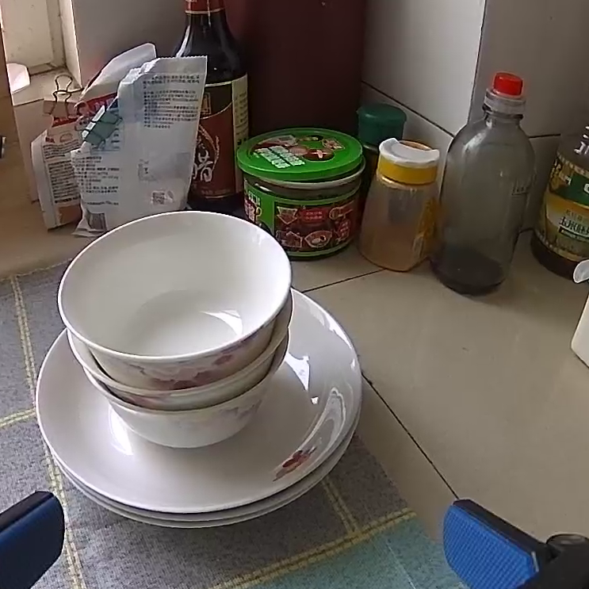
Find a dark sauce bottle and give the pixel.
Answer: (216, 83)
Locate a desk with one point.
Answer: (499, 376)
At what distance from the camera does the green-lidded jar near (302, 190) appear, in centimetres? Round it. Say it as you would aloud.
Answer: forty-three centimetres
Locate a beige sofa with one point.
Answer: can't see any beige sofa
